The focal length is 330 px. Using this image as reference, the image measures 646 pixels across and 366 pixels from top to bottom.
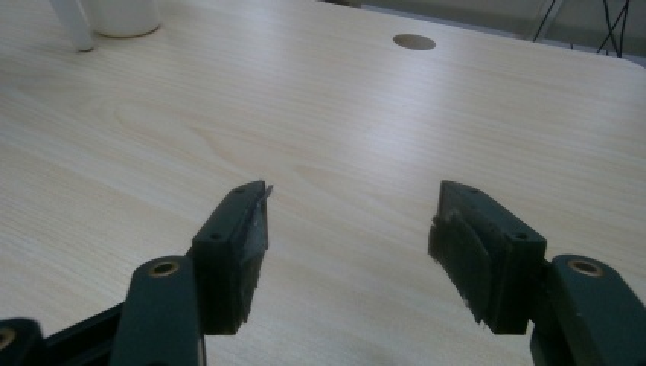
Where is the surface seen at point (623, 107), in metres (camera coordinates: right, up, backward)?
(0.271, 0.068, -0.296)

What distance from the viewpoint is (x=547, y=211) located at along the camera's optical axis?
19.8 cm

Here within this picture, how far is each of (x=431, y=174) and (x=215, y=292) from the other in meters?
0.177

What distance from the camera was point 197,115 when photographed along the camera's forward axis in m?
0.250

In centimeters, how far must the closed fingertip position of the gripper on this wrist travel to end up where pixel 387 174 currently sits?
10.8

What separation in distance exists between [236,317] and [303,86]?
0.814 ft

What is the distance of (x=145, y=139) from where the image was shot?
0.741 feet

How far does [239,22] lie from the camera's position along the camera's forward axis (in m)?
0.398

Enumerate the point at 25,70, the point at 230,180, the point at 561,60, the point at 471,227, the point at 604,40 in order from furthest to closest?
the point at 604,40, the point at 561,60, the point at 25,70, the point at 230,180, the point at 471,227

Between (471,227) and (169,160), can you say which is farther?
(169,160)

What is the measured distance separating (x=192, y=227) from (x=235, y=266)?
0.118 metres

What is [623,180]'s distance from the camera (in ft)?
0.726

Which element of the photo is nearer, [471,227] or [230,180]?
[471,227]

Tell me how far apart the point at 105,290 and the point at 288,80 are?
21.6 cm

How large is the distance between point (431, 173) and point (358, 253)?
0.274 ft

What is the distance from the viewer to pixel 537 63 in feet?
1.174

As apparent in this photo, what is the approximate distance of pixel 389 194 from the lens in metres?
0.201

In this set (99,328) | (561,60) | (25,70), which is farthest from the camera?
(561,60)

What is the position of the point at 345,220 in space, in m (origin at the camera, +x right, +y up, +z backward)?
(0.013, -0.021, -0.184)

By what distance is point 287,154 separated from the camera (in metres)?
0.223

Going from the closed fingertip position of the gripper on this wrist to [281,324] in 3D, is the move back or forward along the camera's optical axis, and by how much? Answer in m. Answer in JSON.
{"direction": "forward", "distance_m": 0.029}

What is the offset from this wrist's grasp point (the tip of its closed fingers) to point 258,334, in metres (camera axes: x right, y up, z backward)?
(-0.036, -0.057, -0.025)

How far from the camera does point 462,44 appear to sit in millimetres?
386

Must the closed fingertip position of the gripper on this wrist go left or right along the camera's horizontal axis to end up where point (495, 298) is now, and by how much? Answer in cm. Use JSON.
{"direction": "right", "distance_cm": 3.0}

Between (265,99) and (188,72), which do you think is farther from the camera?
(188,72)

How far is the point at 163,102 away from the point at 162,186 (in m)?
0.097

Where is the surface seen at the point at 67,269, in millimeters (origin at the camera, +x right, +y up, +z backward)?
(-119, -40, -154)
